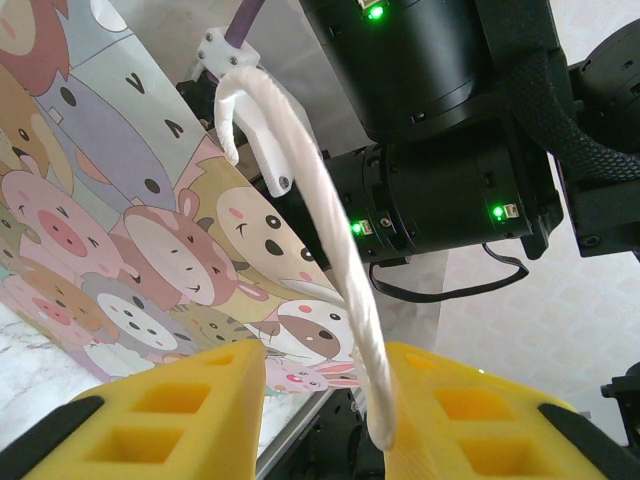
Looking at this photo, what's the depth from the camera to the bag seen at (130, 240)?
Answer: The bag seen at (130, 240) sits about 158 millimeters away.
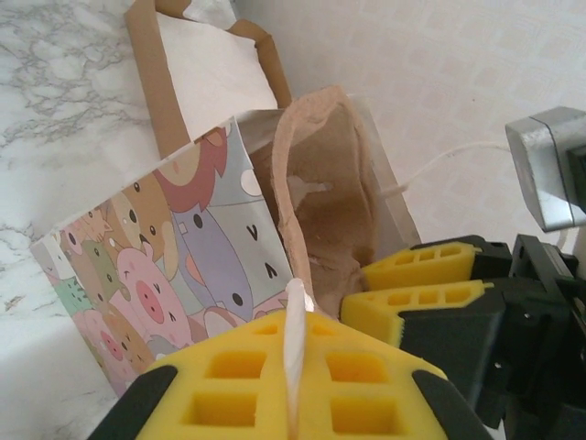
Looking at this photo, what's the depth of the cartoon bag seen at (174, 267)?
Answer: The cartoon bag seen at (174, 267) sits about 175 millimeters away.
